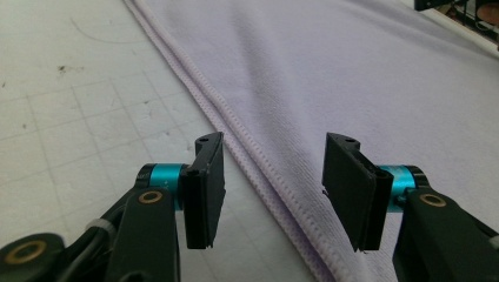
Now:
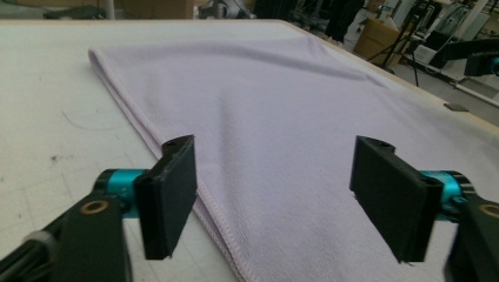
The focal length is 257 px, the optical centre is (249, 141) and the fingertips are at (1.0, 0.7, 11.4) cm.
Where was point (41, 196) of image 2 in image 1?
[48, 108]
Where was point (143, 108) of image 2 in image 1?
[164, 21]
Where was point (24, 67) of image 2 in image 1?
out of view
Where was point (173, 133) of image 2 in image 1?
[198, 51]
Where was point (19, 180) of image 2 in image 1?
[23, 88]
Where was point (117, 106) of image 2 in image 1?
[133, 18]
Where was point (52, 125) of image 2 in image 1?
[60, 32]
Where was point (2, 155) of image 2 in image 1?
[4, 59]
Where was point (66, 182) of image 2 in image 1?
[76, 96]
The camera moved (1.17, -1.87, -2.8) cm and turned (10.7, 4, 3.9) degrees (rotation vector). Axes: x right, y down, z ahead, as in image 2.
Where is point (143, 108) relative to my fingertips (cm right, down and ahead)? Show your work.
In image 1: (164, 21)
Lens distortion: small
Without the rotation = (164, 21) rotated by (-10.7, -4, -3.9) degrees = (144, 79)
Parallax in y = 79 − 108 = -29 px
Pixels from centre = 79 − 141 = -62 px
Depth = (focal length × move down − pixels from centre × move ahead) / parallax = (257 × (-1.87) − (-62) × (-2.8)) / (-29) = (-480.59 − 173.6) / (-29) = -654.19 / (-29) = 22.6 cm
Right of the camera = (x − centre x) × depth / focal length = (143 − 249) × 22.6 / 257 = -9.3 cm
Down from the camera = (y − centre y) × depth / focal length = (108 − 141) × 22.6 / 257 = -2.9 cm
From the fingertips = (right, down, depth) − fingertips = (-9.3, -2.9, 22.6) − (1.0, 0.7, 11.4) = (-10.3, -3.6, 11.2) cm
If I closed now, would that point be between the fingertips? no
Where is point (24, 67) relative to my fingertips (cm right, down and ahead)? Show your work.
In image 1: out of view, so can't triangulate
Depth by eye ≈ 23.9 cm
Right of the camera ≈ -21.3 cm
Down from the camera ≈ -6.9 cm
From the fingertips = (right, down, depth) − fingertips = (-21.3, -6.9, 23.9) − (1.0, 0.7, 11.4) = (-22.3, -7.6, 12.5) cm
If I closed now, would that point be between the fingertips? no
